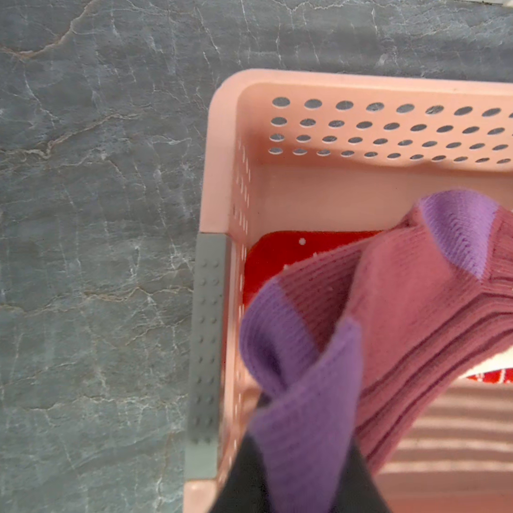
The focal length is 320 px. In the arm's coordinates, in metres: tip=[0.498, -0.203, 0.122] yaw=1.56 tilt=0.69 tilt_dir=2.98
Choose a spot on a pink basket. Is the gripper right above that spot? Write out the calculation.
Pink basket: at (328, 149)
Going straight down, the gripper lands at: (269, 352)
Gap right in the picture ≈ 0.032 m
Gap up in the picture ≈ 0.110 m
Picture right, in the arm's axes = (cos(yaw), sin(yaw)) = (cos(1.56), sin(1.56)) = (0.011, 1.000)
Picture up, in the arm's axes = (-sin(yaw), cos(yaw)) = (-1.000, 0.011)
Move = gap right × picture right + gap up × picture up = 0.032 × (0.011, 1.000) + 0.110 × (-1.000, 0.011) = (-0.110, 0.033) m
Goal = tip + move = (0.498, -0.203) + (-0.110, 0.033) = (0.388, -0.170) m
Distance to move = √((-0.110)² + 0.033²) = 0.115 m
Lined up (within 0.02 m)? 0.115 ≥ 0.02, so no
